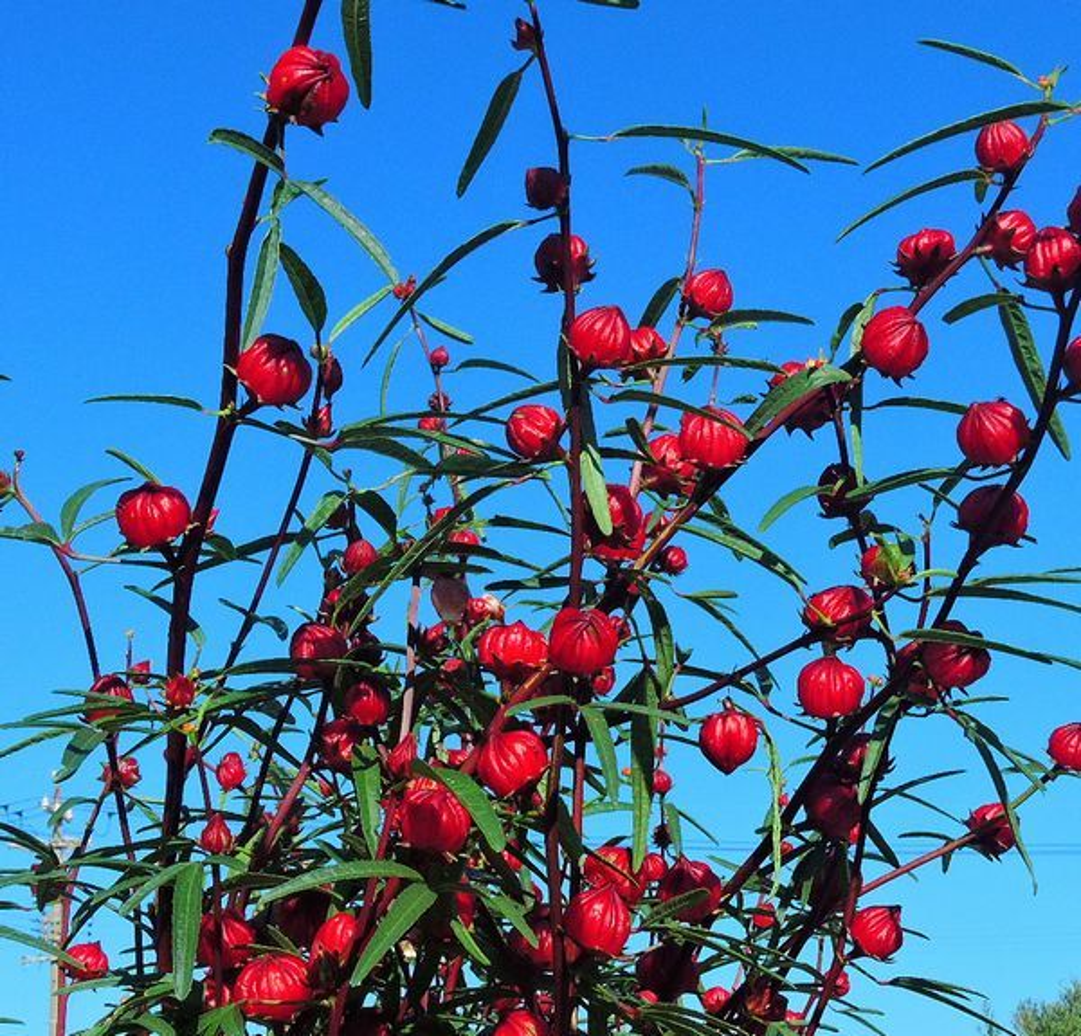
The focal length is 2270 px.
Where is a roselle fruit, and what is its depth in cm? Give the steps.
Pixel: (307, 87)
Endpoints: (274, 65), (341, 112)
Apparent size = √((341 - 274)² + (112 - 65)²) = 82 px
Real size ≈ 3.1 cm
Distance from the camera = focal length · real size / apparent size = 2270 · 3.1 / 82 = 85.8 cm
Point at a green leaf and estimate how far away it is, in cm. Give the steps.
Pixel: (971, 125)
Endpoints: (867, 166), (1069, 105)
Apparent size = √((1069 - 867)² + (166 - 105)²) = 211 px
Real size ≈ 8.6 cm
Distance from the camera = focal length · real size / apparent size = 2270 · 8.6 / 211 = 92.5 cm
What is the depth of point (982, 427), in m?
0.94
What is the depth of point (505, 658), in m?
0.91
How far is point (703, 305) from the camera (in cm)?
100.3
